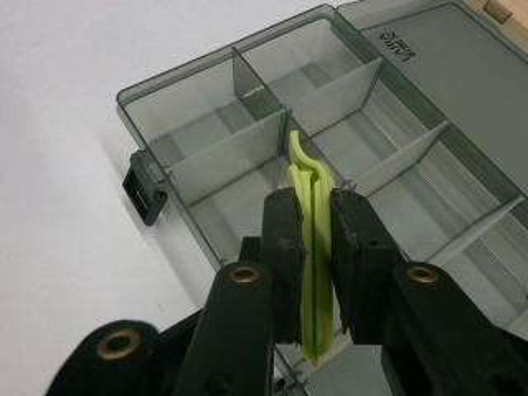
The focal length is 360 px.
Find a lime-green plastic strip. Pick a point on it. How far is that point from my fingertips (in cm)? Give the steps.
Where the fingertips would meet: pixel (311, 218), depth ~ 11.2 cm
Lime-green plastic strip: pixel (309, 205), depth ~ 9.2 cm
Forward = object depth - fingertip depth = 9.2 - 11.2 = -2.0 cm
Right of the fingertips ~ -0.2 cm
Down from the fingertips ~ -0.5 cm
Distance = sqrt(forward**2 + right**2 + down**2) = sqrt((-2.0)**2 + (-0.2)**2 + (-0.5)**2) = 2.1 cm
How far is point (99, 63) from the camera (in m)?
0.226
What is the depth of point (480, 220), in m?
0.175
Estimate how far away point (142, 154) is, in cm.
15.9
